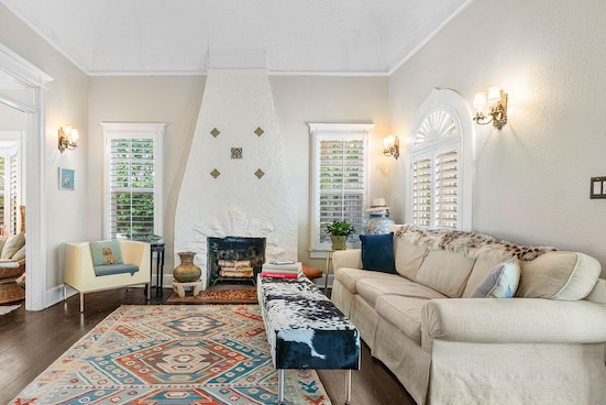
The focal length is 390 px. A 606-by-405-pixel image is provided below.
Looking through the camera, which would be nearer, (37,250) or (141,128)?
(37,250)

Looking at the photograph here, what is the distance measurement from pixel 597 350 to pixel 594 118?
4.81 ft

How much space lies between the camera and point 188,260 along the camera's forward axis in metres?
5.43

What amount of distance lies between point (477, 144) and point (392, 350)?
219cm

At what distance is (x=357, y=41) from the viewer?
5.95 m

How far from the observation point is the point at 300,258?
6109 millimetres

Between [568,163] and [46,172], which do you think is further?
[46,172]

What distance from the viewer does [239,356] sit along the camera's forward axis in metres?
3.21

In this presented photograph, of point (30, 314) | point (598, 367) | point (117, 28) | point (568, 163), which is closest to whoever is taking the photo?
point (598, 367)

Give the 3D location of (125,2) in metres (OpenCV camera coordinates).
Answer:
(-2.45, -2.76, 5.36)

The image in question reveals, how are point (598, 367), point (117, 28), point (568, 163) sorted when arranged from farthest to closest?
point (117, 28), point (568, 163), point (598, 367)

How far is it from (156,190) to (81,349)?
3.05 meters

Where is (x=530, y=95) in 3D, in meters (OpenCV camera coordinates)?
(1.81, -0.85, 3.20)

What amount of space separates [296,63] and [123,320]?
4286mm

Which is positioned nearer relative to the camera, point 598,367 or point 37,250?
point 598,367

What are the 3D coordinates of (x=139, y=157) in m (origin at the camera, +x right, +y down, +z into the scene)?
(-2.54, -0.69, 5.96)

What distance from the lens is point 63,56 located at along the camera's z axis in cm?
507

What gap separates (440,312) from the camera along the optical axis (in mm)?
2306

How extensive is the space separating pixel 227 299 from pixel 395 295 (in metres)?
2.63

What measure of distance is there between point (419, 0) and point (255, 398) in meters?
4.70

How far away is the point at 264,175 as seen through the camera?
577cm

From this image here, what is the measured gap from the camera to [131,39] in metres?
5.69

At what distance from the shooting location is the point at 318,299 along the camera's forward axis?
126 inches
